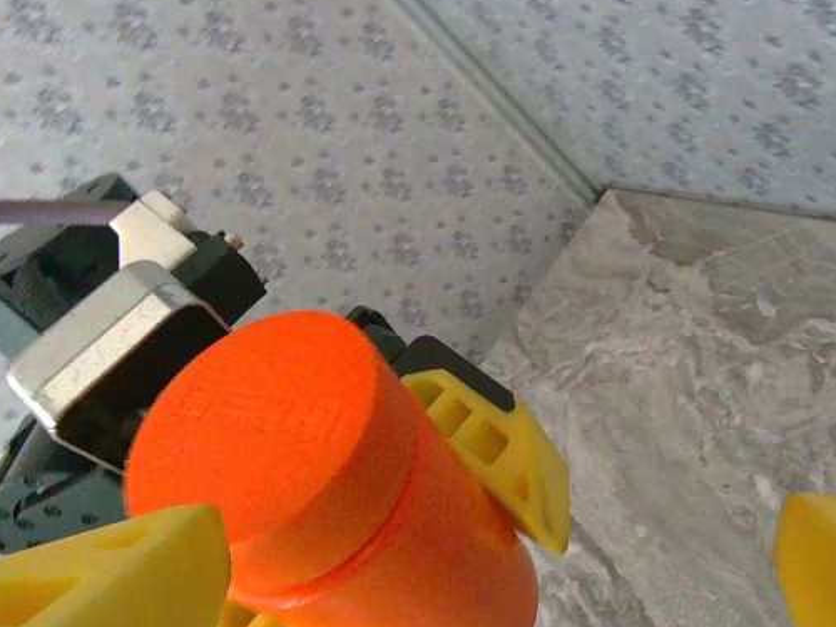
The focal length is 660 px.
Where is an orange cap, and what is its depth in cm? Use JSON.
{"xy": [285, 428], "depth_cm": 11.3}
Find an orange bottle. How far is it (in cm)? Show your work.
Pixel: (367, 540)
Opposite edges: (267, 611), (429, 420)
Apparent span = sqrt((429 - 267)^2 + (611 - 420)^2) = 250 px
True span ≈ 4.5 cm
Depth = focal length * true span / apparent span = 660 * 4.5 / 250 = 11.9 cm
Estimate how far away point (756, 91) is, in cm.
54.9
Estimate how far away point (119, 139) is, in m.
0.69
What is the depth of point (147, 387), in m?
0.15
